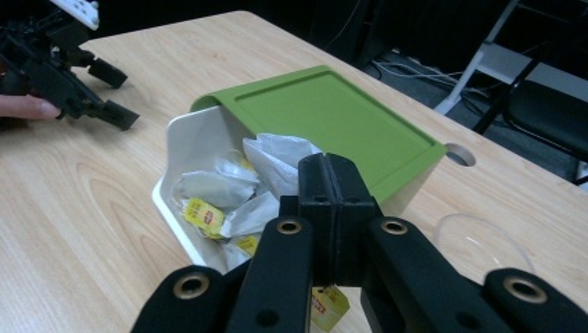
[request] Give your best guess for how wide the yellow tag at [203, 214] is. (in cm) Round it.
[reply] 3
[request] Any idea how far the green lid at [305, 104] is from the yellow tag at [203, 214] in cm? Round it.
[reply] 12
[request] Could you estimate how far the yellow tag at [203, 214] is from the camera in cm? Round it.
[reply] 25
